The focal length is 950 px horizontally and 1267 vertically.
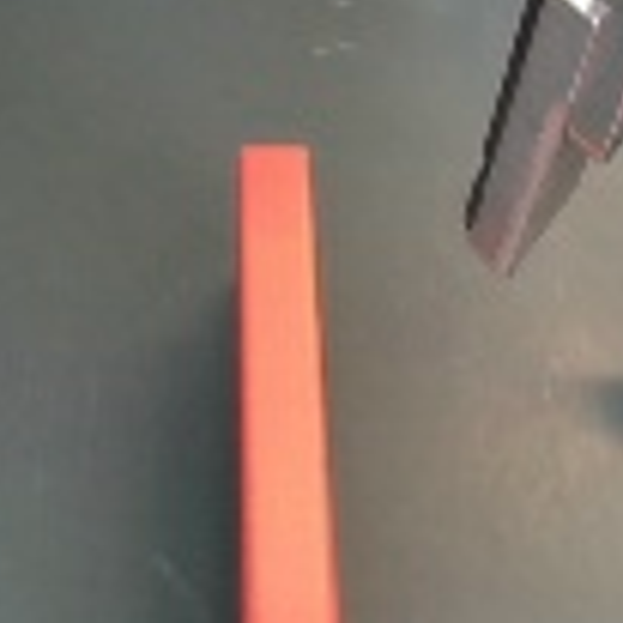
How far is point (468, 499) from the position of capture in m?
0.22

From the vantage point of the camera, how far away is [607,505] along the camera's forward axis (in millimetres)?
226

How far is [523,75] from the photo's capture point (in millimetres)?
111

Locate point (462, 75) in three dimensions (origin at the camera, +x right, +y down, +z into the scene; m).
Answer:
(0.043, -0.051, 0.275)

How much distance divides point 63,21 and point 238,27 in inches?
2.05

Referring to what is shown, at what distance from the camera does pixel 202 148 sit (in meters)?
0.26

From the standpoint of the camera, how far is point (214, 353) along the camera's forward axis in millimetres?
232

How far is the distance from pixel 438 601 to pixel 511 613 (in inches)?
0.61

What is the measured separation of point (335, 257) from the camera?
24.6 centimetres

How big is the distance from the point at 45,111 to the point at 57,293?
0.149 ft

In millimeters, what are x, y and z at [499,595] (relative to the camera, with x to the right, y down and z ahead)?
(40, 45, 216)

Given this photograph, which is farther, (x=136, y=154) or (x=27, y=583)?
(x=136, y=154)

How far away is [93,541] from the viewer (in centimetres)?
21.1

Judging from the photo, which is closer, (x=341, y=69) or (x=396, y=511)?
(x=396, y=511)

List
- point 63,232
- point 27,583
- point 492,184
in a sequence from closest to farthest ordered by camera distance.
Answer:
point 492,184
point 27,583
point 63,232

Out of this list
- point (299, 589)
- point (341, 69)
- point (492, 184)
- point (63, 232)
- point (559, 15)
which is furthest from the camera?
point (341, 69)

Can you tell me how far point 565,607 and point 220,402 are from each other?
8.3 cm

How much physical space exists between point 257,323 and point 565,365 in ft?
0.29

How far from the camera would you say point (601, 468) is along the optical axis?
0.754ft

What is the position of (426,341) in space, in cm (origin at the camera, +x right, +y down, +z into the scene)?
(2.8, 0.5, 23.9)

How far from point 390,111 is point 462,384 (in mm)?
65

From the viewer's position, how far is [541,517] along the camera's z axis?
224mm

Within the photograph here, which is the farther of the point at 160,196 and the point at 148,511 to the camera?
the point at 160,196
